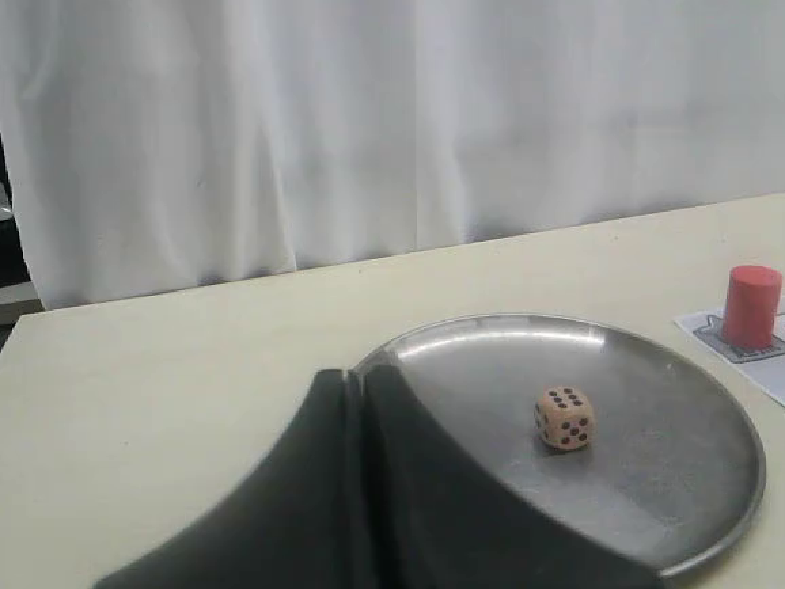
For the board and the die, which is farther from the camera?
[a] the die
[b] the board
[b]
depth from camera for the round metal plate
[a] 92 millimetres
[b] 378 millimetres
[c] 186 millimetres
[b]
I'm curious how wide the die is.
[a] 20 millimetres
[b] 7 millimetres
[c] 12 millimetres
[d] 32 millimetres
[d]
For this image, determine the depth of the table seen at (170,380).
[a] 268 millimetres
[b] 750 millimetres
[c] 378 millimetres
[d] 532 millimetres
[d]
